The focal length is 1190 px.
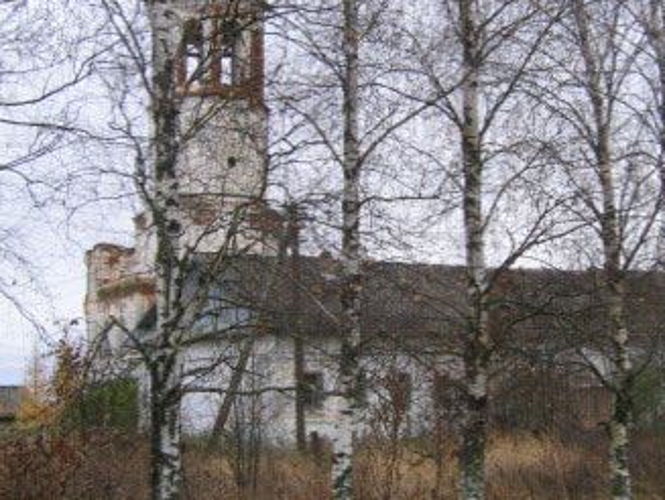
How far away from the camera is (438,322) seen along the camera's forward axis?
17.4 m

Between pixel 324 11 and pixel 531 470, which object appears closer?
pixel 324 11

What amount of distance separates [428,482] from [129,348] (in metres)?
5.18

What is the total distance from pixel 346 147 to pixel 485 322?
288cm

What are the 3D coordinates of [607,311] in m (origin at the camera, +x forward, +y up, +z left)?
(16.30, -0.86, -3.81)

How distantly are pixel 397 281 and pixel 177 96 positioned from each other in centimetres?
451

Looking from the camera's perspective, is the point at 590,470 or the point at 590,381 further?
the point at 590,381

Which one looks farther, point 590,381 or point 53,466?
point 590,381

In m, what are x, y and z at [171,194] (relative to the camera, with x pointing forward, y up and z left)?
(9.94, 0.47, 1.34)

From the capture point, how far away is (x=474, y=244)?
13487mm

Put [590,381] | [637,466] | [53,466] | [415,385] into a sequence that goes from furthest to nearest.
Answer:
[590,381] > [637,466] > [415,385] > [53,466]

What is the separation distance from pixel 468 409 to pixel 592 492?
4467mm

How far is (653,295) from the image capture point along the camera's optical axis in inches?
705

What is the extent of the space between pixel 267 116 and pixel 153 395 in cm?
322

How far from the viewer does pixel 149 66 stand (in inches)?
409

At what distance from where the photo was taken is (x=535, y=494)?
15897 mm

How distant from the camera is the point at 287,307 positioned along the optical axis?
39.6 feet

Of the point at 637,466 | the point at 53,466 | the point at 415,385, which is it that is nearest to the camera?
the point at 53,466

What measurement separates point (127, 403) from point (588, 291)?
654 centimetres

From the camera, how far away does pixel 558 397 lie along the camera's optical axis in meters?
25.2

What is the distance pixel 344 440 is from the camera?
11.8 metres

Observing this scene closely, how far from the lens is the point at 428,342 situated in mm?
15822

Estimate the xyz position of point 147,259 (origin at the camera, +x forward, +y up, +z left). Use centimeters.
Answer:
(1232, -9, 190)
